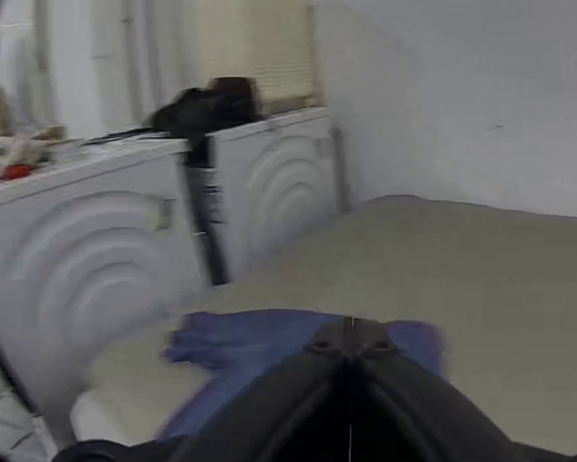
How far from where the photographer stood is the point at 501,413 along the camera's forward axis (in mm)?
414

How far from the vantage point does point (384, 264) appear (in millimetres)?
873

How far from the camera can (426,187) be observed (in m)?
1.299

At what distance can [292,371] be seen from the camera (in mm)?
91

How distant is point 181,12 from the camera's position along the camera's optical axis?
5.450 ft

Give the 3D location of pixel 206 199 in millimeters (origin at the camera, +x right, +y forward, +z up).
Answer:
(-231, 1029, 82)

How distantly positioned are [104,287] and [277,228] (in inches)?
22.34

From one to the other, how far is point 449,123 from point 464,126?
5.5 cm

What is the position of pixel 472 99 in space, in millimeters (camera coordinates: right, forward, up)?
(599, 1059, 424)

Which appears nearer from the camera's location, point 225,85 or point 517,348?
point 517,348

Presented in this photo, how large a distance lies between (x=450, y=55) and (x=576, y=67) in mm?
422

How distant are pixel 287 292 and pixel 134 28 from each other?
4.881 feet

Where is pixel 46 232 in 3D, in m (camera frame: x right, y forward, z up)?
(-0.498, 0.676, -0.023)

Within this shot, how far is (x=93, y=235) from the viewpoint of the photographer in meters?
0.750

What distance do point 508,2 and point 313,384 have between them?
1.243 m

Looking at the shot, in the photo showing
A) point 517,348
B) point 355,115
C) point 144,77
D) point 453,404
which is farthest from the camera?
point 144,77

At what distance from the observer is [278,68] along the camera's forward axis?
1.201m

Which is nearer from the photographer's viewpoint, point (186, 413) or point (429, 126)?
point (186, 413)

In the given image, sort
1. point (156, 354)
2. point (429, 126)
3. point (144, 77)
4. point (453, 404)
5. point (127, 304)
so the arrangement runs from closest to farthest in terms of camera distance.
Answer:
point (453, 404), point (156, 354), point (127, 304), point (429, 126), point (144, 77)

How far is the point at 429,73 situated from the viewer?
3.686 feet

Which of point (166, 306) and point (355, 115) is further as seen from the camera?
point (355, 115)

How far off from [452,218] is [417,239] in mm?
190

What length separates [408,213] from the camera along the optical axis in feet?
3.828
